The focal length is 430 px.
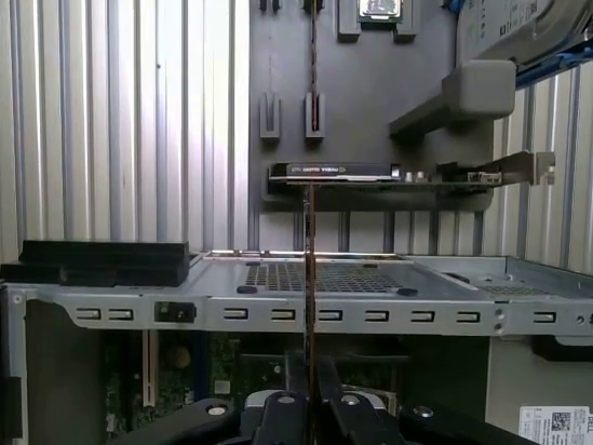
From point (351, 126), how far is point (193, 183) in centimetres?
14.0

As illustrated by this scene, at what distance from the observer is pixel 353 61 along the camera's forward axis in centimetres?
35.8

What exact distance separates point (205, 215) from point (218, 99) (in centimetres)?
9.7

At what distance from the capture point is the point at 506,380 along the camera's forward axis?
22.4 centimetres

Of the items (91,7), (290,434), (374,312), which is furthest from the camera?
(91,7)

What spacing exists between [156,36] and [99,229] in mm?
168

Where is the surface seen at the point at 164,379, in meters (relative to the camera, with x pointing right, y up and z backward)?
(-0.112, -0.134, -0.353)

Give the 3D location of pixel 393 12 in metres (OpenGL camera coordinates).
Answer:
(0.077, 0.168, -0.348)

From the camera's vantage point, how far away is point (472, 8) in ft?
1.089

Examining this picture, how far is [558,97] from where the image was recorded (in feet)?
1.244

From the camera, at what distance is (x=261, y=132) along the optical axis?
1.105 ft

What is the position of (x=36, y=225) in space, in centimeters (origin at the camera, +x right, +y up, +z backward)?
(-22.1, -0.2, -35.0)

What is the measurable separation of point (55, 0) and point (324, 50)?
224 millimetres

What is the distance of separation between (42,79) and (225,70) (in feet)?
0.497

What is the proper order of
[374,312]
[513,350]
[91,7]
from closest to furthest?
[374,312]
[513,350]
[91,7]

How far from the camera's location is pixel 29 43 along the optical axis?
34.4cm

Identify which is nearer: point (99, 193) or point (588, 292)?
point (588, 292)

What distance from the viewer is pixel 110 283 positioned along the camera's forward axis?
0.207 meters

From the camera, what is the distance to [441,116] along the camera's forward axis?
27.5cm

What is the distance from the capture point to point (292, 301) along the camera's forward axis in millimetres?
198

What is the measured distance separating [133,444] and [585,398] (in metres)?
0.237

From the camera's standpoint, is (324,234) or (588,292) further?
(324,234)
